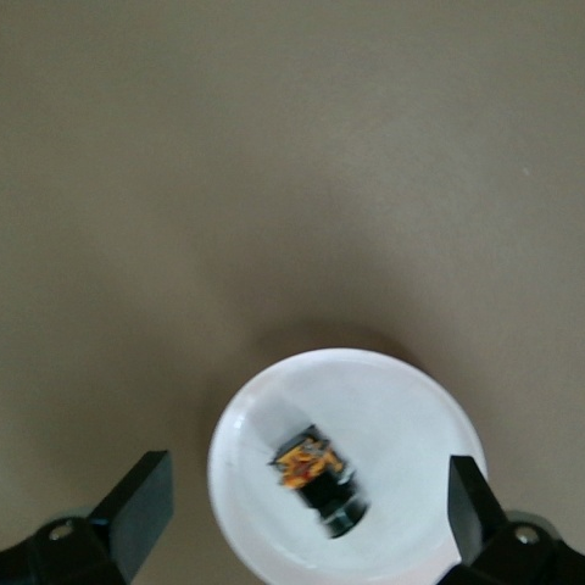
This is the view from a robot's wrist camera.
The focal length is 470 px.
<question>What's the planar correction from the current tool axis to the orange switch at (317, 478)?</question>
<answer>left by 0.6 centimetres, down by 7.2 centimetres</answer>
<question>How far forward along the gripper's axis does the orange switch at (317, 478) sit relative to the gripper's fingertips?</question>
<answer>12.6 centimetres</answer>
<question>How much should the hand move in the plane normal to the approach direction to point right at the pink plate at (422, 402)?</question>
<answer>right by 6.3 centimetres, down by 2.9 centimetres</answer>
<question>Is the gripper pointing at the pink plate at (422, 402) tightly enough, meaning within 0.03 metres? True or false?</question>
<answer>false</answer>
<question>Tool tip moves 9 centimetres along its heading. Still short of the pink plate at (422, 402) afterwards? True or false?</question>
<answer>true</answer>
